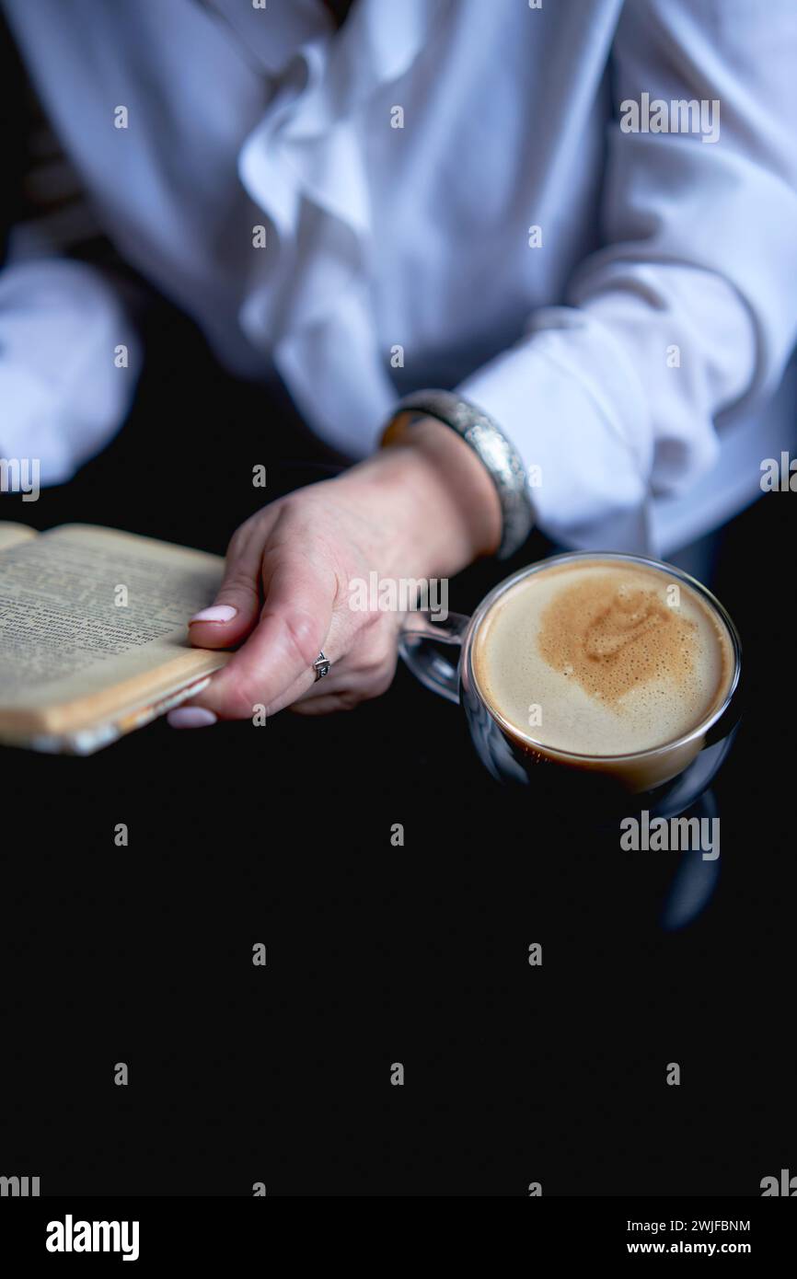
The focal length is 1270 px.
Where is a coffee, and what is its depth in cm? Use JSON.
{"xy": [602, 659], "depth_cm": 41.1}
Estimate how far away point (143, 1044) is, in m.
0.405
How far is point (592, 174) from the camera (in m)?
0.554
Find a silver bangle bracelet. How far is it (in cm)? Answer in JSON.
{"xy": [485, 450], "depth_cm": 50.3}
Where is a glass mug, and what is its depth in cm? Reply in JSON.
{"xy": [558, 766], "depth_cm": 39.0}
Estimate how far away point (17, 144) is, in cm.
61.4
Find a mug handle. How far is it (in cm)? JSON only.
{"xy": [427, 653], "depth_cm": 45.9}
